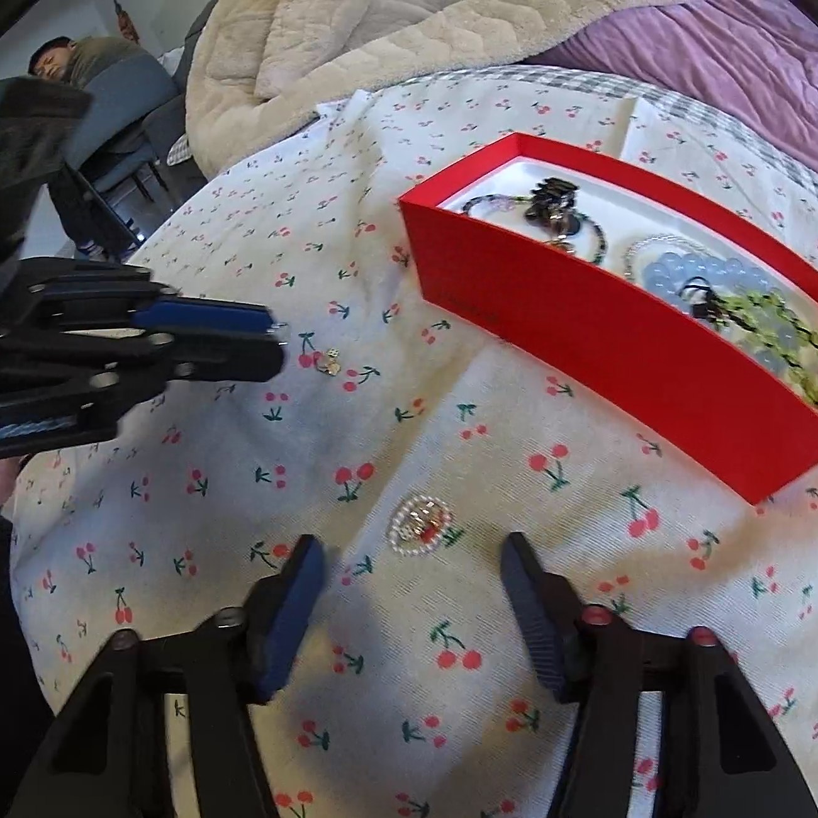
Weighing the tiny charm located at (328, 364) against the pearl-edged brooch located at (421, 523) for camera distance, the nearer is the pearl-edged brooch.
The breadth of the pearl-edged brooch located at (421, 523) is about 1.9 centimeters.
